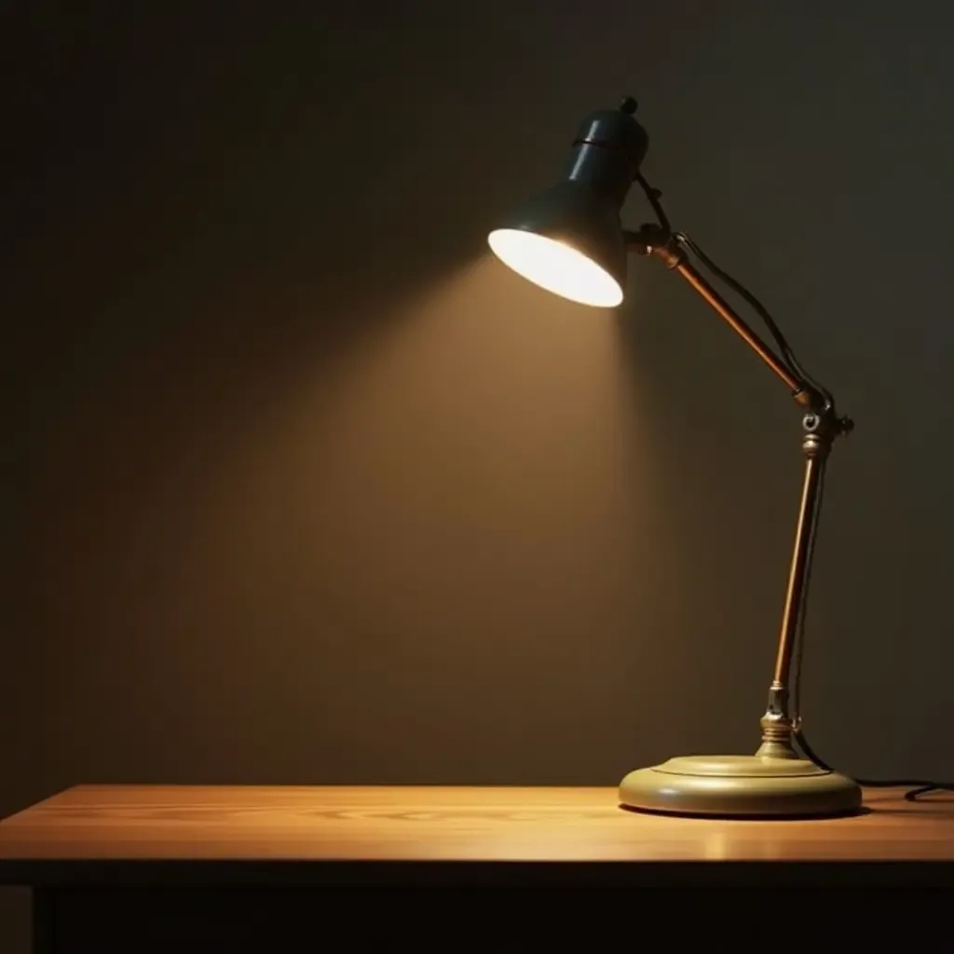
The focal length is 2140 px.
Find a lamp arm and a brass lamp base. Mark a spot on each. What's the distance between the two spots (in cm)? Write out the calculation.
Lamp arm: pixel (810, 449), depth ≈ 166.1 cm
Brass lamp base: pixel (740, 788), depth ≈ 153.9 cm
Gap across the image ≈ 25.5 cm
Depth gap = 166.1 - 153.9 = 12.2 cm
Distance = √(gap across the image² + depth gap²) = √(25.5² + 12.2²) = 28.3 cm
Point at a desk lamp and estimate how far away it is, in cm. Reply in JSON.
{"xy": [596, 275], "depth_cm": 168.1}
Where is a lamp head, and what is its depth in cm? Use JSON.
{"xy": [579, 213], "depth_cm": 156.4}
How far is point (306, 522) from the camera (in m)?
1.918
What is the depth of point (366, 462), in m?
1.925
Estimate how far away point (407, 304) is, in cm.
193.3
